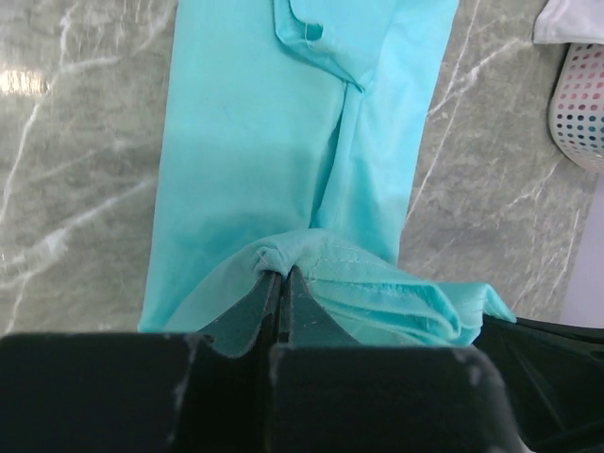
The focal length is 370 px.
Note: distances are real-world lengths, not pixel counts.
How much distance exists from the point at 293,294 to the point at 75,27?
188 millimetres

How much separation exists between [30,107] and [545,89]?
506mm

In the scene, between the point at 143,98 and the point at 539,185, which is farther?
the point at 539,185

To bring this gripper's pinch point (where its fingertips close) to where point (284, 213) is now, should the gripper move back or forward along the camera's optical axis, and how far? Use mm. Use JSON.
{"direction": "forward", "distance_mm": 115}

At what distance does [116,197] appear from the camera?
0.715 feet

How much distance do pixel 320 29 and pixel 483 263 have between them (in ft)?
1.159

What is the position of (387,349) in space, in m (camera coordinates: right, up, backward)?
(0.008, -0.011, -0.034)

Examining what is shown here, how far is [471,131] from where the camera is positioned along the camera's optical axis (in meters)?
0.379

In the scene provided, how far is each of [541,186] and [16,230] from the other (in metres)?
0.552

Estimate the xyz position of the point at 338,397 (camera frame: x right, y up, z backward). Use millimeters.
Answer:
(3, -14, -31)

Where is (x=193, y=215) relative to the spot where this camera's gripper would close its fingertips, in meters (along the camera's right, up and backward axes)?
(-0.063, 0.026, -0.089)

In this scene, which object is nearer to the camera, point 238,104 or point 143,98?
point 143,98

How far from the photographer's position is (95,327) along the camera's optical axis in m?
0.228

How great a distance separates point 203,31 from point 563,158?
1.646ft

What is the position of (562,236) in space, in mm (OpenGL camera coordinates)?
(393, -11, -550)

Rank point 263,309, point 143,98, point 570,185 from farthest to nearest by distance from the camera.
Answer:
point 570,185
point 143,98
point 263,309

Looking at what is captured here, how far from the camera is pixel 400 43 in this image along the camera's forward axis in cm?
27.9

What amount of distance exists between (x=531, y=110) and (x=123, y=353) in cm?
51.3

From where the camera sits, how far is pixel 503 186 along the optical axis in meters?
0.434

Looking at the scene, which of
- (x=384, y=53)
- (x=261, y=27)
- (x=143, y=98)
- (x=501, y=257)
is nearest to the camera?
(x=143, y=98)

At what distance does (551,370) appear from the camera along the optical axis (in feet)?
0.648

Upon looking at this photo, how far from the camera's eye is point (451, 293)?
0.228 meters

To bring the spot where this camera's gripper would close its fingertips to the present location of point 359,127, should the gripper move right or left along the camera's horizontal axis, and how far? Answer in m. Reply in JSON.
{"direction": "right", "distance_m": 0.048}

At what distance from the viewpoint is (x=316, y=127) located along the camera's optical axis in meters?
0.265

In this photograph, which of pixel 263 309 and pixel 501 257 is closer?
pixel 263 309

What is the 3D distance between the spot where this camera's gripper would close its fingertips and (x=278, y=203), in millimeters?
118

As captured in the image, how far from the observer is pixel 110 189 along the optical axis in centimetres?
21.5
